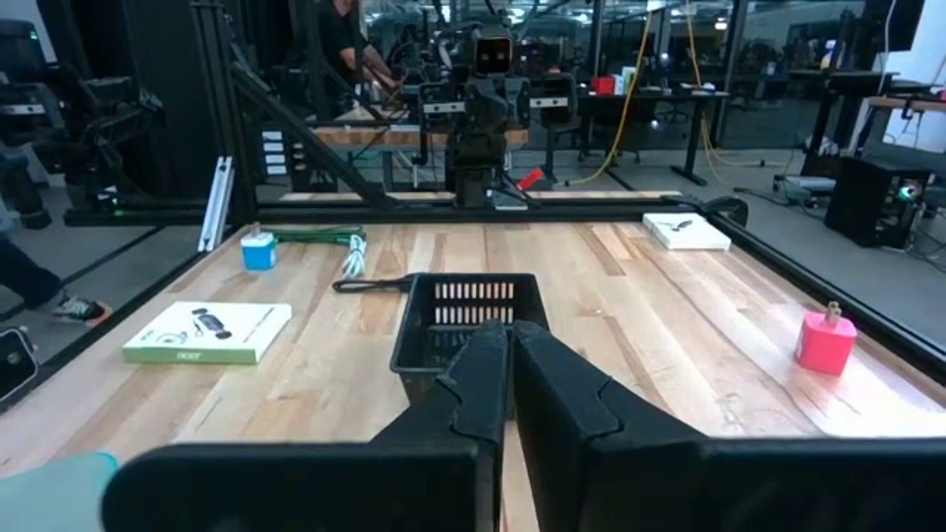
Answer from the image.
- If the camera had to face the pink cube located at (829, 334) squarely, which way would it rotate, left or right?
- right
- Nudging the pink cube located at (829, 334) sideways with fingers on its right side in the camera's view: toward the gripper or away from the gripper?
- toward the gripper
